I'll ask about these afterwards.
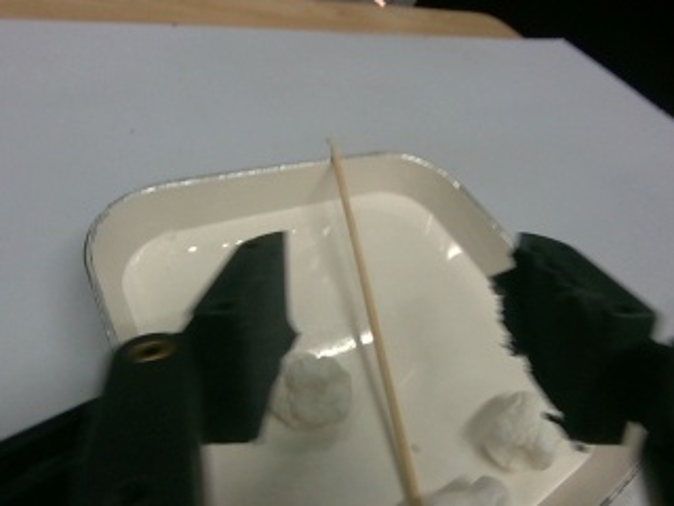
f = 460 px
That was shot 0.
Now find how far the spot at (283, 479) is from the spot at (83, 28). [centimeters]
24.6
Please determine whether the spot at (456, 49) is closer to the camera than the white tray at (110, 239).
no
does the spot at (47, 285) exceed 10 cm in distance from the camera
yes
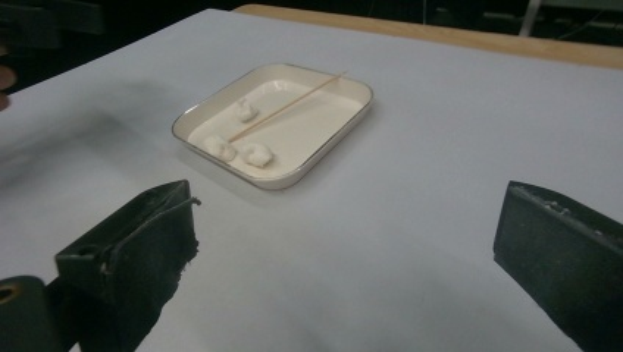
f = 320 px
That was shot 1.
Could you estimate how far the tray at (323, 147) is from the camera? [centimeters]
24.6
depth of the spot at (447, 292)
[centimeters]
17.3
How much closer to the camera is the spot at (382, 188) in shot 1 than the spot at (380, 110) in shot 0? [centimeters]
3.7
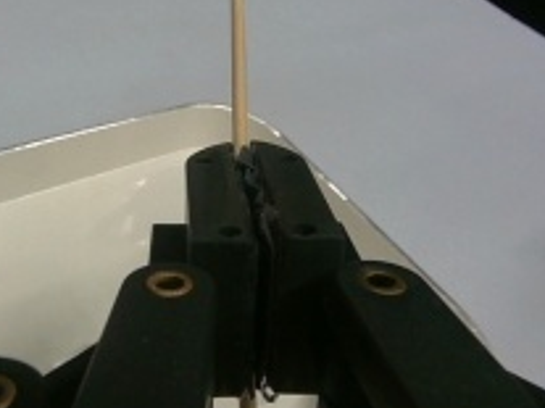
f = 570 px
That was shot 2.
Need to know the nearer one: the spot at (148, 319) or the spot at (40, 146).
spot at (148, 319)
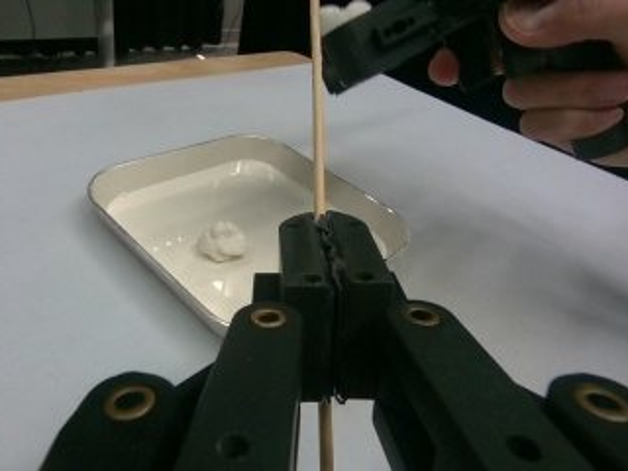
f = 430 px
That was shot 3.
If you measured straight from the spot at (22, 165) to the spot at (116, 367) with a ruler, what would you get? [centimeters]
16.9
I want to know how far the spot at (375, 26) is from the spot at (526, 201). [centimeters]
27.4
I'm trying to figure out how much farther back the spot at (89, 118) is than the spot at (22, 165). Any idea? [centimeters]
6.5
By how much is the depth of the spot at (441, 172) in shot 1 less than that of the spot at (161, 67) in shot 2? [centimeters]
3.9
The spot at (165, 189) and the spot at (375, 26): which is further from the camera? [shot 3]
spot at (165, 189)
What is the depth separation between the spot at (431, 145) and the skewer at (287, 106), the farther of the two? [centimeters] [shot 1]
6.5
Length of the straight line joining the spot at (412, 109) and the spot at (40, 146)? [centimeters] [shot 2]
21.2
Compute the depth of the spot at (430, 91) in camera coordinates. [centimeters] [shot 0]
30.5
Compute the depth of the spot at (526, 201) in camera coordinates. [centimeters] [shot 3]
39.1
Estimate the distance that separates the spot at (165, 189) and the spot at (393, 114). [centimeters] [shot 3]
30.4
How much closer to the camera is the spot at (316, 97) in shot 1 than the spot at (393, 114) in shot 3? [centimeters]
15.8
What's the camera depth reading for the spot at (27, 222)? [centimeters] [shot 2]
18.4
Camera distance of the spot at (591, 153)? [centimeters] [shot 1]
22.9
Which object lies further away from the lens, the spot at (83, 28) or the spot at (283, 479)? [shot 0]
spot at (83, 28)
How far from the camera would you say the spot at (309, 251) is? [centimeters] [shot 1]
20.4
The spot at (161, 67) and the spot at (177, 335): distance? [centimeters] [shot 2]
23.1
